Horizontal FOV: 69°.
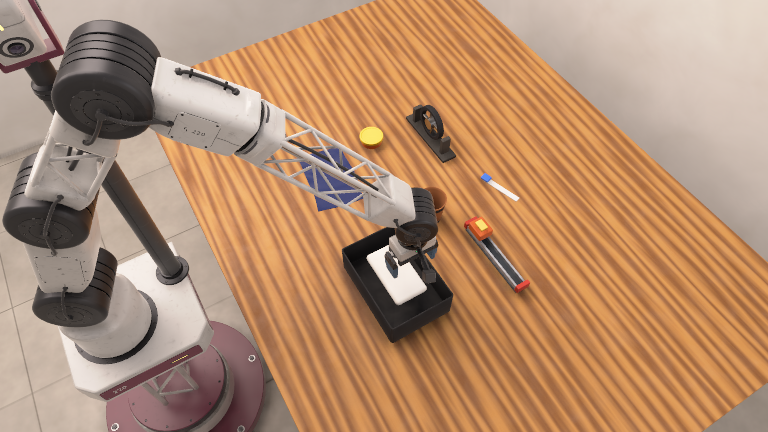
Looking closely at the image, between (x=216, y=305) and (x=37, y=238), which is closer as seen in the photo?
(x=37, y=238)

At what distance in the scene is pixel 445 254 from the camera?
5.068 ft

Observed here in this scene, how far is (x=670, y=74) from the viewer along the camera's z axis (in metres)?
2.151

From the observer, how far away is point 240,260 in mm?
1535

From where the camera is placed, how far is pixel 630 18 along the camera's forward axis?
220.3cm

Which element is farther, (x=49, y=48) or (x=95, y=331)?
(x=95, y=331)

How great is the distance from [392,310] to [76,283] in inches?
28.64

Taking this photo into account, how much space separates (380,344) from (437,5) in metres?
1.389

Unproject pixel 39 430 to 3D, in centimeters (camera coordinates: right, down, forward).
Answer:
(-122.9, 76.5, 199.4)

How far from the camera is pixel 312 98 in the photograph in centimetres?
188.4

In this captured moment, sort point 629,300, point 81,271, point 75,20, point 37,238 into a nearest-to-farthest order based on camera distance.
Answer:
1. point 37,238
2. point 81,271
3. point 629,300
4. point 75,20

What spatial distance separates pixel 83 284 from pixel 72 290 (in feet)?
0.133

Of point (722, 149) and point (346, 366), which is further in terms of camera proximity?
point (722, 149)

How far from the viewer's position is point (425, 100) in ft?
6.163

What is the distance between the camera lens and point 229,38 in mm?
2867

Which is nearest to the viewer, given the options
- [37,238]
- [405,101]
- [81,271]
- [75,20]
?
[37,238]

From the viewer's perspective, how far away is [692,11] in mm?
1959

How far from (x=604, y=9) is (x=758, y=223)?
1027mm

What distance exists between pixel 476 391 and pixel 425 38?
1.295m

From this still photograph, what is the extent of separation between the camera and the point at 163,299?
1.518 m

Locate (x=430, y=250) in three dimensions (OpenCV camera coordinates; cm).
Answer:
(10.8, 8.0, 129.5)

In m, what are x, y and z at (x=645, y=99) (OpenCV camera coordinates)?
(1.080, -0.481, 2.310)

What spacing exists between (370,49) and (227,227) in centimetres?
86.3
